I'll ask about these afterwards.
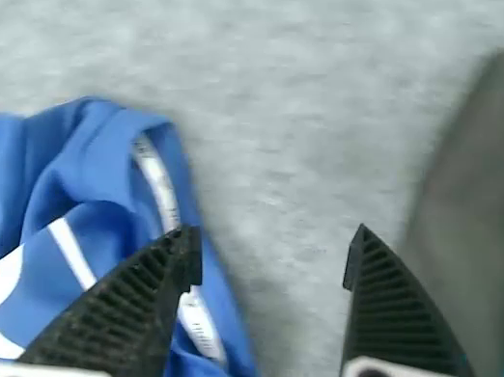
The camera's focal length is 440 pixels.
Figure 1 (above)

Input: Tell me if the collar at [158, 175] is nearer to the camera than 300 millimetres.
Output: yes
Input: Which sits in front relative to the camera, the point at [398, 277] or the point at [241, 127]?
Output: the point at [398, 277]
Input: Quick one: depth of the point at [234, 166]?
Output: around 190 millimetres
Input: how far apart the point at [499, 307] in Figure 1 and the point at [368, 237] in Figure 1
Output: around 90 millimetres
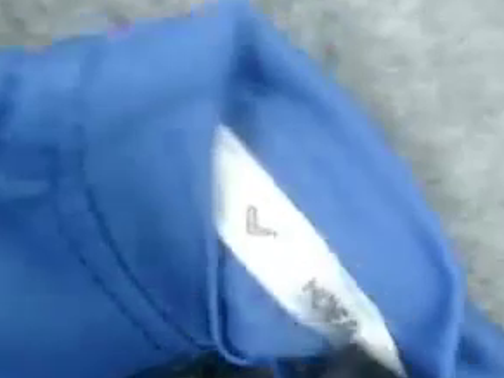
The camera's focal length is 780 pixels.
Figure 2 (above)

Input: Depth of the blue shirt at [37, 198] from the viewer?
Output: around 113 millimetres
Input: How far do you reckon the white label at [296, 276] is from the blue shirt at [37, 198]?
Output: around 38 millimetres
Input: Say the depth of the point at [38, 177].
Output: around 112 millimetres
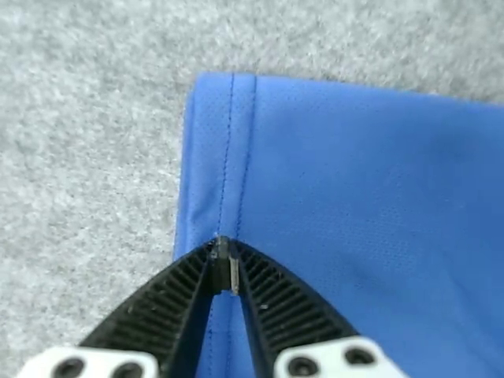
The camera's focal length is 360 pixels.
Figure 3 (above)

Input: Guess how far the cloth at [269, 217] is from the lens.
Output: around 132 millimetres
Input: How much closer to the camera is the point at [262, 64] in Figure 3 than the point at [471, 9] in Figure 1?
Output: 58 millimetres
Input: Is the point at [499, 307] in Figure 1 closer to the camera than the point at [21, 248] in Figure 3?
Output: no
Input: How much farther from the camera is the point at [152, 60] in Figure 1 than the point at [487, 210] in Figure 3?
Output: 55 millimetres
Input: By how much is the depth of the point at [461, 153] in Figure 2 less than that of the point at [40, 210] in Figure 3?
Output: 23 millimetres
